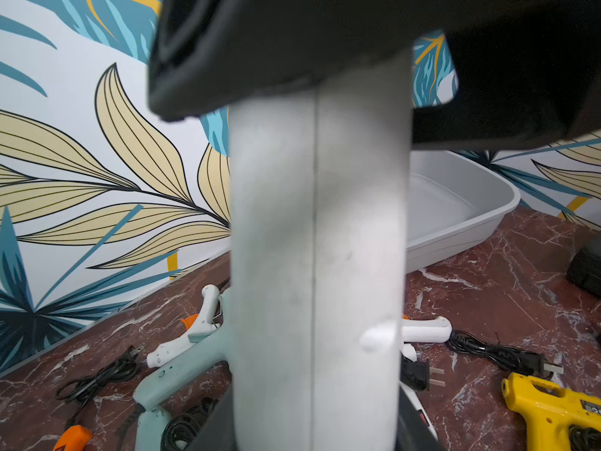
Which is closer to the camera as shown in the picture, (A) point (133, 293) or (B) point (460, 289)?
(B) point (460, 289)

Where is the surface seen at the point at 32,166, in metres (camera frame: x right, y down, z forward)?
(-0.370, -0.077, 0.371)

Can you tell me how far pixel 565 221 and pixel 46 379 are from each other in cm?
93.1

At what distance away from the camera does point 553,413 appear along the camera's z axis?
24.2 cm

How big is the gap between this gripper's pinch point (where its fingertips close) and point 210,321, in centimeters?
35.4

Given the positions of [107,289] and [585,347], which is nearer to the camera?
[585,347]

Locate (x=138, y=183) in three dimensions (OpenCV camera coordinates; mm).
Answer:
(-278, -67, 452)

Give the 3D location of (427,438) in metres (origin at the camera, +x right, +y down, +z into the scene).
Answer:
(0.034, 0.052, 0.065)

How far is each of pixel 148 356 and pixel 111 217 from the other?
0.227m

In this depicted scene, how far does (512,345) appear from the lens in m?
0.319

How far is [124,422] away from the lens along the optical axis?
1.085ft

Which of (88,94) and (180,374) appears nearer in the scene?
(180,374)

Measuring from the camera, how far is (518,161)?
0.545m

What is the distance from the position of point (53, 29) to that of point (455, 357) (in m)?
0.650

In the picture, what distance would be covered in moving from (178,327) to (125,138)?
0.298 metres

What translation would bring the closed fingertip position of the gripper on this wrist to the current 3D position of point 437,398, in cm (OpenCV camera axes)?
(15.7, 14.2, 19.6)

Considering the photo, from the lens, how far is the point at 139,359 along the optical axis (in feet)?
1.292

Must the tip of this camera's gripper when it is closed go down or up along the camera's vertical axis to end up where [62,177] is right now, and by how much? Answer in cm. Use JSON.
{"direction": "up", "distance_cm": 11.7}

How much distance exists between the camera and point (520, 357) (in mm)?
291

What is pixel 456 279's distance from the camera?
0.414 m

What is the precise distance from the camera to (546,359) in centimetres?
30.2

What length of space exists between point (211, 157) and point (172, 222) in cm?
14.1

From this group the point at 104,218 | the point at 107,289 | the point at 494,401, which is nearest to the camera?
the point at 494,401

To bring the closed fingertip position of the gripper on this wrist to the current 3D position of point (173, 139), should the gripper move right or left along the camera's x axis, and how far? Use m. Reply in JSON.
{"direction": "left", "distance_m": 0.227}

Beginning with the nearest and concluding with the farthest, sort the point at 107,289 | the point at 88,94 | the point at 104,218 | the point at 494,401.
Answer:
the point at 494,401
the point at 88,94
the point at 104,218
the point at 107,289

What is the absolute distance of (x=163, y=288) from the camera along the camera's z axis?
50.4 cm

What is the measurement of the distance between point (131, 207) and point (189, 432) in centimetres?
48.3
